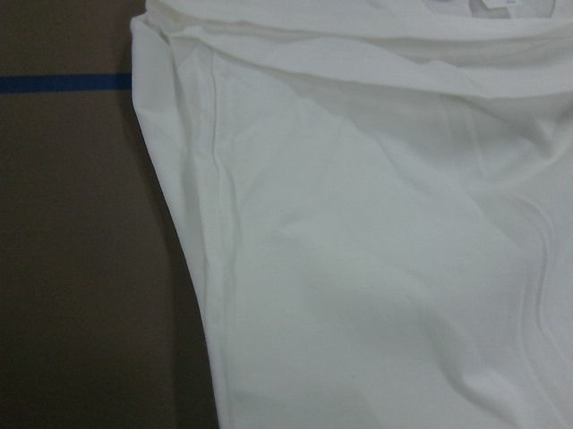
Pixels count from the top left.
Q: Work out how far the point at 240,197 is from the camera's viewpoint. Give it in cm. Tell me briefly.
A: The point at 240,197 sits about 21.8cm away.
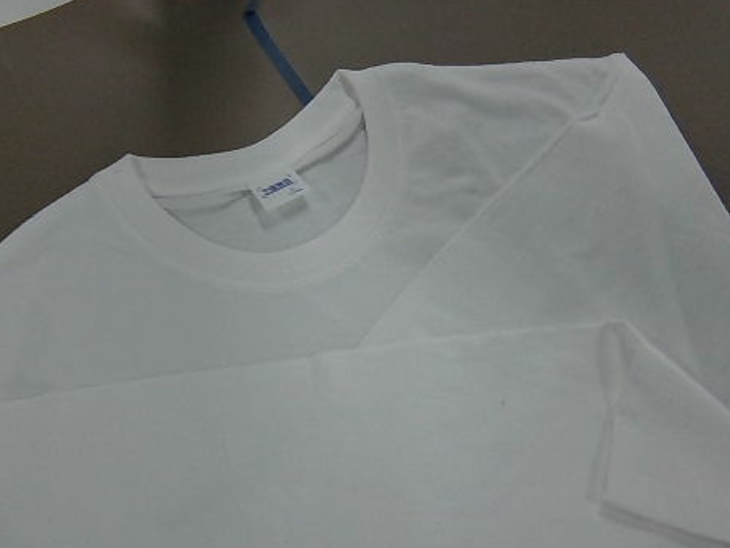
Q: Work out how far the point at 450,170 is from the camera's viewpoint. Give it in cm. Tell me briefly.
A: The point at 450,170 sits about 47.8cm away.
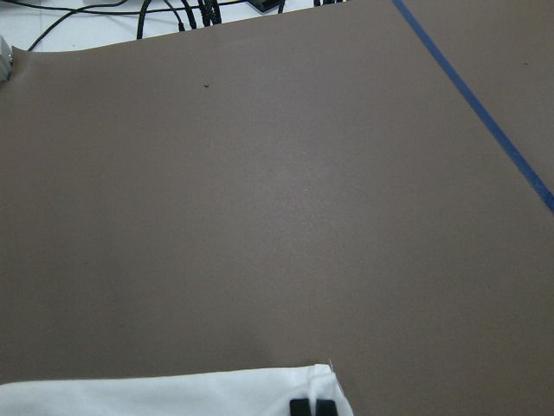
Q: Work out how far the point at 422,81 is from the camera's viewpoint. Give it in cm. Tell me briefly.
A: The point at 422,81 sits about 35.3cm away.
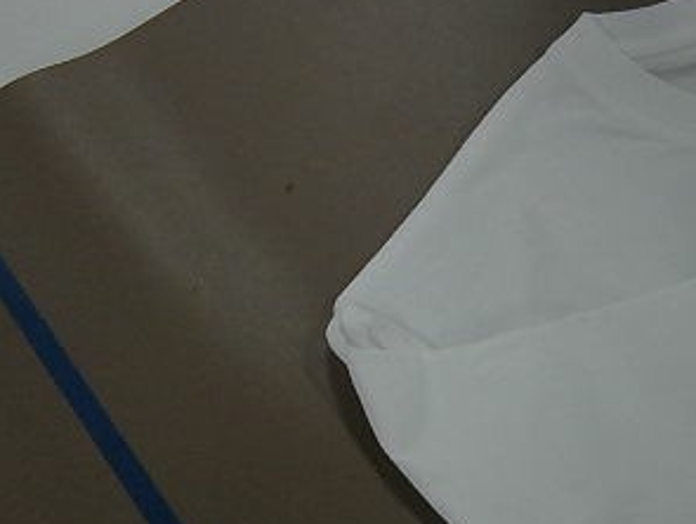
Q: Work out how far the point at 284,8 is from the camera's viewpoint. Give it in cm. Tell me briefly.
A: The point at 284,8 sits about 52.1cm away.
